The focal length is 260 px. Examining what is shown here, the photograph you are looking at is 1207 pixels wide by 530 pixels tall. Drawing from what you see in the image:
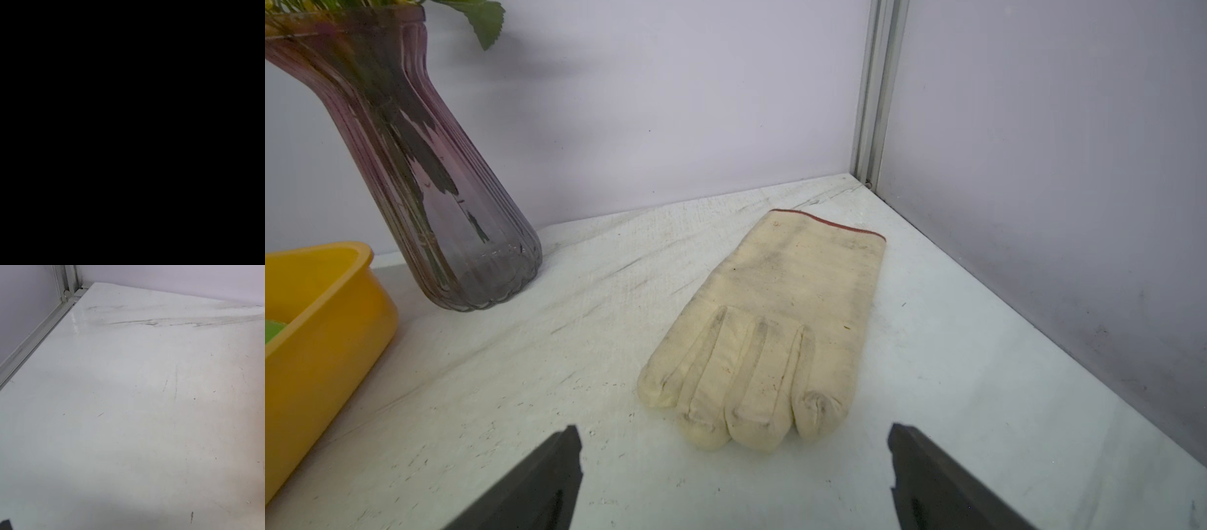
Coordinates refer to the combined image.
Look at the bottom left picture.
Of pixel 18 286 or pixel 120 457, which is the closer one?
pixel 120 457

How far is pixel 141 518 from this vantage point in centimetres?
18.5

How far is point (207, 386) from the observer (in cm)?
26.5

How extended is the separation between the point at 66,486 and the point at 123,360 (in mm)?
145

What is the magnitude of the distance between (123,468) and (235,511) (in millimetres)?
88

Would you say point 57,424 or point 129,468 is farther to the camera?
point 57,424

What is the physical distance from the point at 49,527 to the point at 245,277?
39.8cm

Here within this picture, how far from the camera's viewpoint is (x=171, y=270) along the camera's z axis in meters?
0.417

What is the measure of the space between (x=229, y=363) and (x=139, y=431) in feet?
0.431

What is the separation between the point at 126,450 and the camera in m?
0.222

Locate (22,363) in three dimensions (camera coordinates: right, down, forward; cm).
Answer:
(-12.3, -3.7, 31.4)

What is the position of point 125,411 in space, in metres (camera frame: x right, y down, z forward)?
(-0.005, 0.012, 0.250)

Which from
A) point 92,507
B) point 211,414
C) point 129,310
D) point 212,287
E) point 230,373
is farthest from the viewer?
point 212,287

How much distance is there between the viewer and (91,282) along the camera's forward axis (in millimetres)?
469

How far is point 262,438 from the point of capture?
22.0 centimetres

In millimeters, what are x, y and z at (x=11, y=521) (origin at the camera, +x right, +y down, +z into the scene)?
(-81, 80, 192)

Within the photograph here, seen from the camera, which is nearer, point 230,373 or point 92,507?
point 92,507

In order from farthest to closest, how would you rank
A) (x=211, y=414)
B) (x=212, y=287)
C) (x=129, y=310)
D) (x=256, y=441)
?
(x=212, y=287) > (x=129, y=310) > (x=211, y=414) > (x=256, y=441)

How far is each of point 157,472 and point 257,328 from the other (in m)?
0.238

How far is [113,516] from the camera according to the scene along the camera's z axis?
188 mm

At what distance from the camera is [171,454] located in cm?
21.6

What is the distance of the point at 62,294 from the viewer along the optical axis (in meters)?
0.443

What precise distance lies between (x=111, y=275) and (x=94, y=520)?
383 mm
